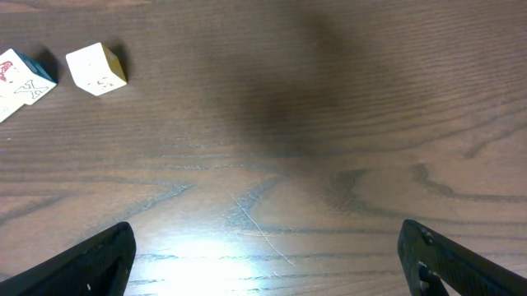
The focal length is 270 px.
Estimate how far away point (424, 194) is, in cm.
24.5
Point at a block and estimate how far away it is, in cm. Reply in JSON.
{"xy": [94, 65], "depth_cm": 21.9}
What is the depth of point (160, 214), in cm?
23.8
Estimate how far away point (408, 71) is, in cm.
25.9
